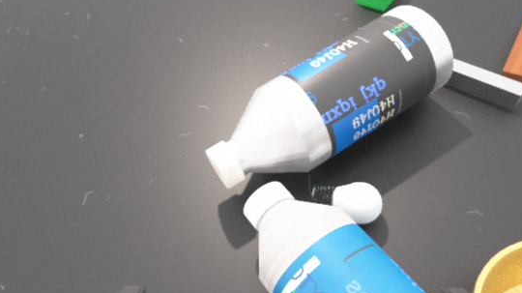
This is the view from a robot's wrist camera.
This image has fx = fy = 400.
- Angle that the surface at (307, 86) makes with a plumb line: 82 degrees
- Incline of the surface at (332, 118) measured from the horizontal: 52 degrees
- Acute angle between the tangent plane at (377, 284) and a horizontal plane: 17 degrees
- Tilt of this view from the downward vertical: 36 degrees
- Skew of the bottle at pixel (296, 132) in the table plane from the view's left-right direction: 33 degrees
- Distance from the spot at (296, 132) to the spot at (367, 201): 2.4 inches
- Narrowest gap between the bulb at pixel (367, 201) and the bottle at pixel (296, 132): 0.4 inches
